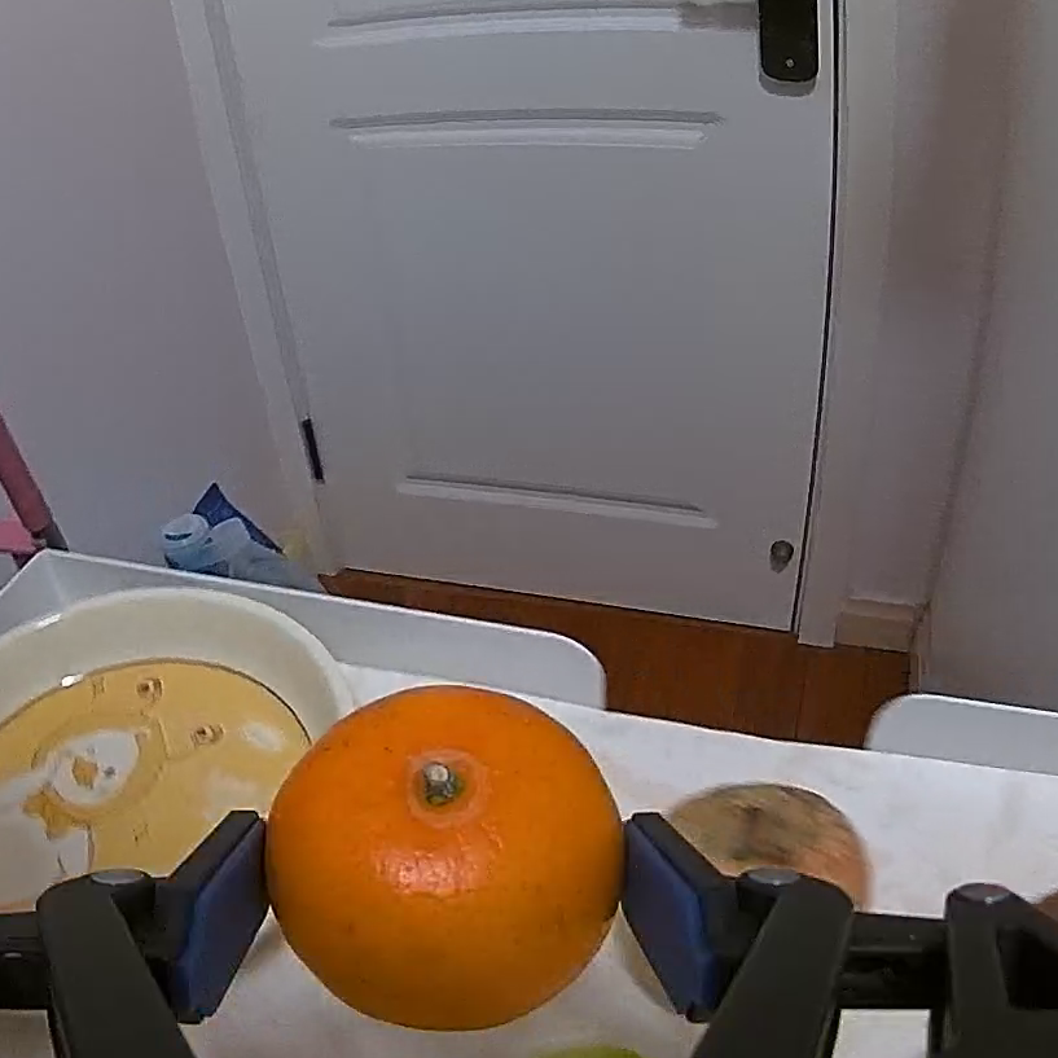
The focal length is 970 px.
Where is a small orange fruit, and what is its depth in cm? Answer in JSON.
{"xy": [442, 843], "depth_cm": 12.1}
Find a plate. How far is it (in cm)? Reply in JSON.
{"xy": [97, 737], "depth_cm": 39.1}
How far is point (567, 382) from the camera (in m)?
1.294
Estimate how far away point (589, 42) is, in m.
0.971
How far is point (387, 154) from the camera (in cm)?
115.6
